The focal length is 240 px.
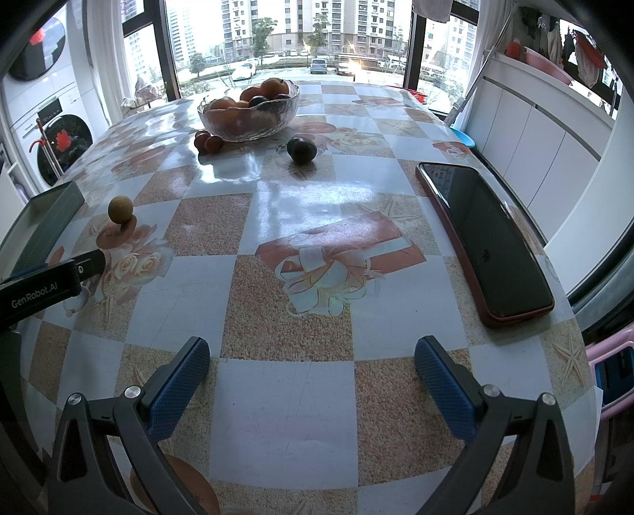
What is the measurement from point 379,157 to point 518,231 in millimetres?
151

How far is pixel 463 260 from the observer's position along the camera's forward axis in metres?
0.14

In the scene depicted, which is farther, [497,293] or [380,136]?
[380,136]

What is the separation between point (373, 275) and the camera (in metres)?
0.14

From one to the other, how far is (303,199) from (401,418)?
0.16 meters

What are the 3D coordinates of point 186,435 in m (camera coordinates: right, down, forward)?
(-0.060, 0.079, 0.086)

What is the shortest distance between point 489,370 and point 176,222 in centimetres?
23.6

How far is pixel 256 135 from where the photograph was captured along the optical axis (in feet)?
0.77

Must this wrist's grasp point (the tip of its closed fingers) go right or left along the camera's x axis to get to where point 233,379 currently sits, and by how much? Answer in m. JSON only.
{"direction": "left", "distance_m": 0.038}

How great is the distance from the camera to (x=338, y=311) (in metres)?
0.13

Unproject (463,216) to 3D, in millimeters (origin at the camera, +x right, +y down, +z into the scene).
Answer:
(115, -41, 154)

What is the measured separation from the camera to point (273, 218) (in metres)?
0.17

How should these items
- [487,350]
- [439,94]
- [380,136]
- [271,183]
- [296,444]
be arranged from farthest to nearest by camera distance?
[439,94] → [380,136] → [271,183] → [487,350] → [296,444]

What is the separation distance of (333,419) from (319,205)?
139 mm

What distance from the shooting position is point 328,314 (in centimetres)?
12.5

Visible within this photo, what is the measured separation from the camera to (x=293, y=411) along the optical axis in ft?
0.32

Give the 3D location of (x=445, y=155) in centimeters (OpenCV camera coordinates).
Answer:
(15.6, -13.5, 22.9)

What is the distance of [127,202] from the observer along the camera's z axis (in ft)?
0.54

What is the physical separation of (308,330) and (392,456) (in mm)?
76

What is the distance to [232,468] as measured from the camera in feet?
0.26

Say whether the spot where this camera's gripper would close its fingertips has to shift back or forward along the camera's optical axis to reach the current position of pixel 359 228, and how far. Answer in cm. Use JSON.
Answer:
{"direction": "forward", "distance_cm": 3.1}

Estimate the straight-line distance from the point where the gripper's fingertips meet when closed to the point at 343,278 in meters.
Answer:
0.04

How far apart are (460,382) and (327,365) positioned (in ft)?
0.20

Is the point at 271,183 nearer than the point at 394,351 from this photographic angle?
No

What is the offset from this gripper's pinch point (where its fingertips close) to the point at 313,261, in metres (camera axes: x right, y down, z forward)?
(0.001, -0.042, 0.015)

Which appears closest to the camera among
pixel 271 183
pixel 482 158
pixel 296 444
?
pixel 296 444
